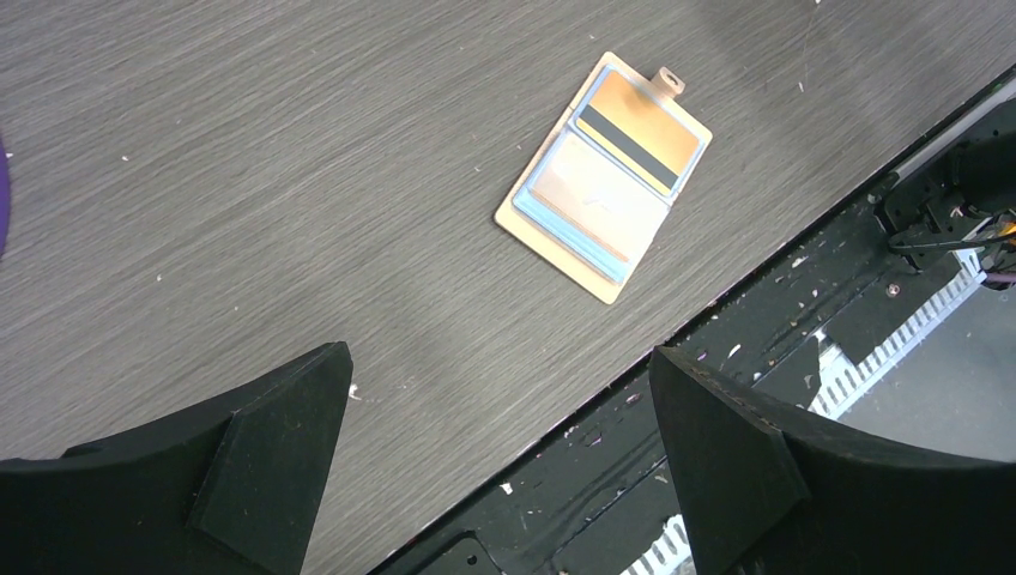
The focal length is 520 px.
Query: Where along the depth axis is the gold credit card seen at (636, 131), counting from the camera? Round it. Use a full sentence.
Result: Along the camera's viewing axis, the gold credit card seen at (636, 131) is 15 inches out.
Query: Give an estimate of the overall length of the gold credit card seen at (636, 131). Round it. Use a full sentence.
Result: The longest measurement of the gold credit card seen at (636, 131) is around 3 inches.
